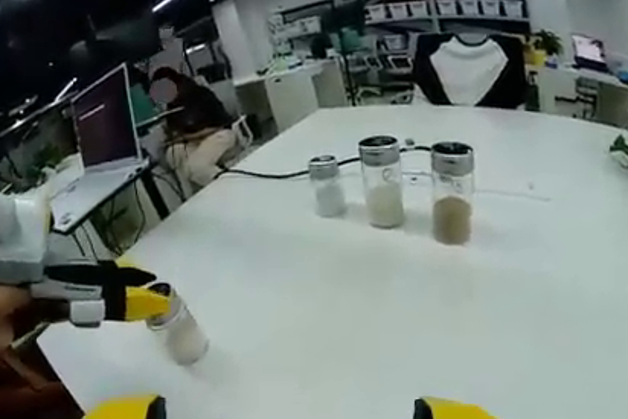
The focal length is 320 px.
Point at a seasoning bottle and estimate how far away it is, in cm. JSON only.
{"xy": [378, 150], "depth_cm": 37.8}
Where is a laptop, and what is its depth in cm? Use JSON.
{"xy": [104, 124], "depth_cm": 66.7}
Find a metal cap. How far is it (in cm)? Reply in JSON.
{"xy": [453, 159], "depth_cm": 31.8}
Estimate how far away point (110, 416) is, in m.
0.084
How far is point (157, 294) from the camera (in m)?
0.278
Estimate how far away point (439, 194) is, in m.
0.357
